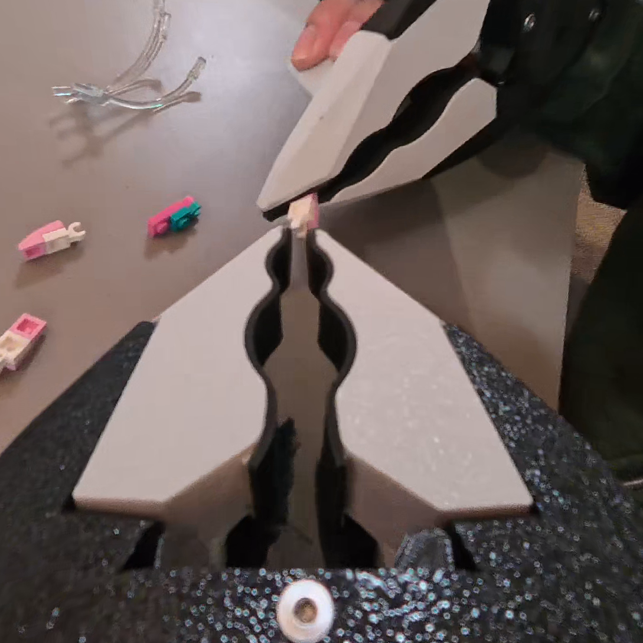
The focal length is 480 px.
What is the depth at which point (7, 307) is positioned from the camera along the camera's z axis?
15.3 cm

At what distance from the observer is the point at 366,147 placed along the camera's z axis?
0.553 feet

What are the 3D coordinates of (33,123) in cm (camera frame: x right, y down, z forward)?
(-12.0, -8.3, 18.6)

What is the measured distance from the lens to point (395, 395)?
8.2 centimetres

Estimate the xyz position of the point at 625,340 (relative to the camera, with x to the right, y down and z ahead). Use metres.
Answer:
(0.170, 0.009, 0.278)

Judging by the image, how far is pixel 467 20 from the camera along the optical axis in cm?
14.8

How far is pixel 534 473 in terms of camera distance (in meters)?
0.07

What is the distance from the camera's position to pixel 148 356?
0.285 ft

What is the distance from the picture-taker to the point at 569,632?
0.172ft

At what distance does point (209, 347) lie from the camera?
90 millimetres

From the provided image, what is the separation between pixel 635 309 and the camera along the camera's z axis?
27.6 cm
